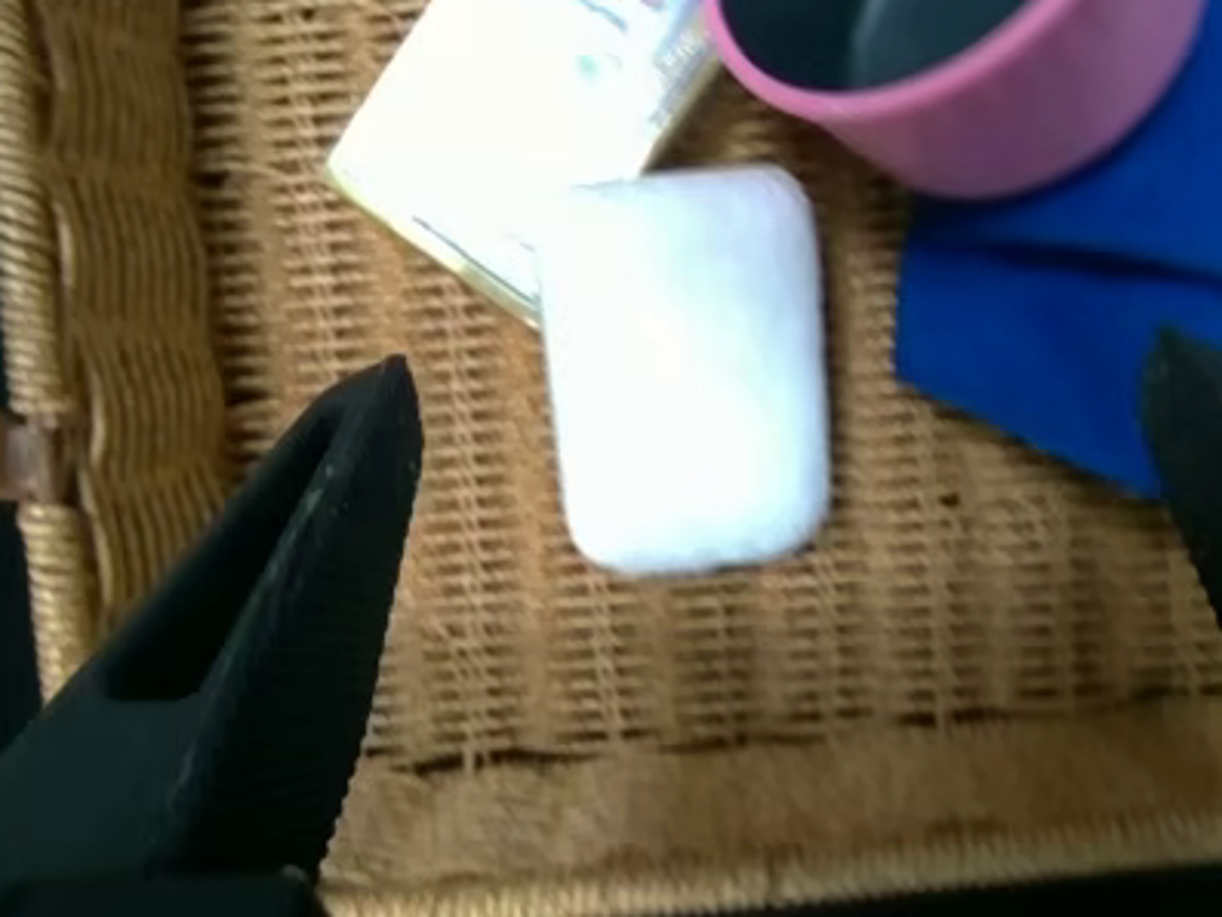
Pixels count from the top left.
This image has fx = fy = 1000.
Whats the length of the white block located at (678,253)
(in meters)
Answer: 0.09 m.
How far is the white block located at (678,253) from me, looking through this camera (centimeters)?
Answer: 21 cm.
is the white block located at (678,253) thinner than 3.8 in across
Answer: Yes.
